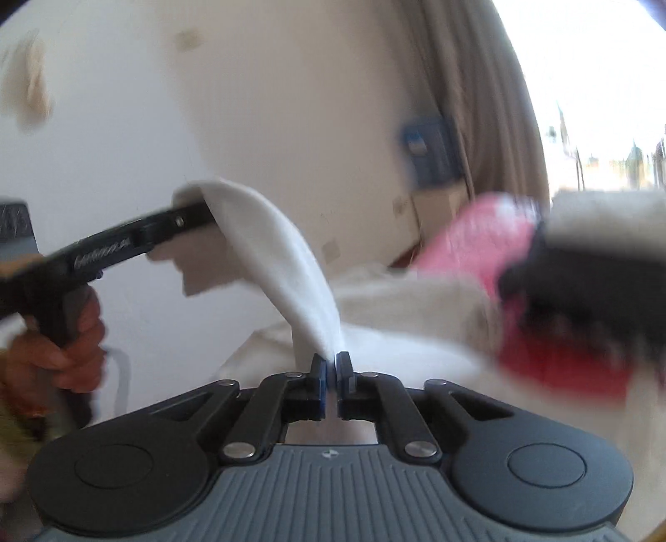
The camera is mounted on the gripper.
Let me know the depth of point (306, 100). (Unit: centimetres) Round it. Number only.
121
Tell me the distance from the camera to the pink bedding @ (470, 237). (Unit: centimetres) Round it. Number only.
66
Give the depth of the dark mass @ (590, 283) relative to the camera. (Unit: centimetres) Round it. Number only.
27
